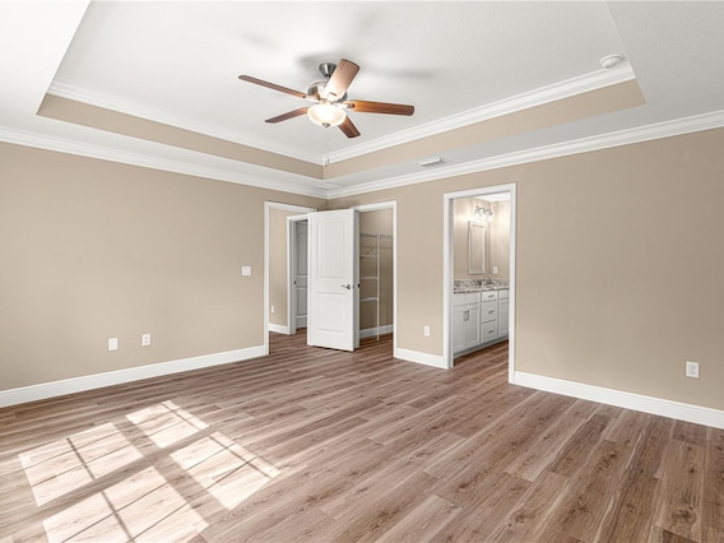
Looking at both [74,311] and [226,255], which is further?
[226,255]

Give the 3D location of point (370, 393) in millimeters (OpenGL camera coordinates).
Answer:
(86, -1226, -3825)

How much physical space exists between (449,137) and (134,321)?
393 centimetres

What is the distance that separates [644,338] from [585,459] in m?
1.45

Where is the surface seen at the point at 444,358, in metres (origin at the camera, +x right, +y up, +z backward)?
(1.04, -1.10, -4.76)

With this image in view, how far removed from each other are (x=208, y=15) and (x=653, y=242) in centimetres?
381

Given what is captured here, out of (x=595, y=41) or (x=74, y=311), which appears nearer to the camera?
(x=595, y=41)

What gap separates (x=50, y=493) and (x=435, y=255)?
4066mm

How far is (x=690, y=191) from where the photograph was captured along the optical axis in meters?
3.07

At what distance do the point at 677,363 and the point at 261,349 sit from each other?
463 cm

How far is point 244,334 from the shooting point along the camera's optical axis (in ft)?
17.0

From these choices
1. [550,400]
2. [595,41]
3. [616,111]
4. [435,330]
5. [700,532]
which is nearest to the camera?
[700,532]

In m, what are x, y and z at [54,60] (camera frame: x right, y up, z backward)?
(-1.92, 1.32, -2.43)

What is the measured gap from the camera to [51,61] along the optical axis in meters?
2.44

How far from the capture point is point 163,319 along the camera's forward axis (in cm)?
447

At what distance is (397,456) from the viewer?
2553 millimetres

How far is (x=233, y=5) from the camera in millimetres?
2227

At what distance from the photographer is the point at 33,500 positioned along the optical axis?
2.12 metres

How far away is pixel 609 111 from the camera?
2.90 m

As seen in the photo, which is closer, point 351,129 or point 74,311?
point 351,129

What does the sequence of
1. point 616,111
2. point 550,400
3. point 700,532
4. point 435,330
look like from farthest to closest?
point 435,330 → point 550,400 → point 616,111 → point 700,532

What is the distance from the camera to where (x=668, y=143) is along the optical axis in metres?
3.16

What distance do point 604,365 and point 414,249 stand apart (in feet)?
8.28
